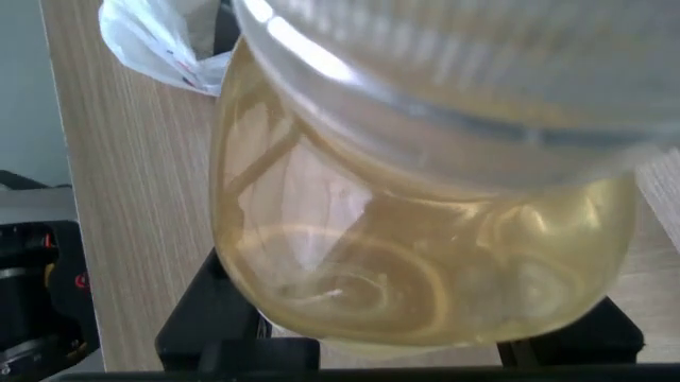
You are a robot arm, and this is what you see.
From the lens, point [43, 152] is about 87 centimetres away.
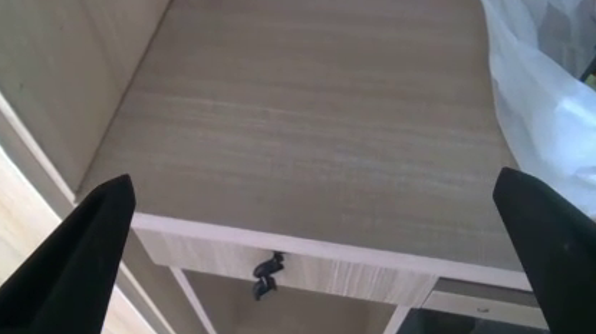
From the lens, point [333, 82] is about 44 centimetres away.
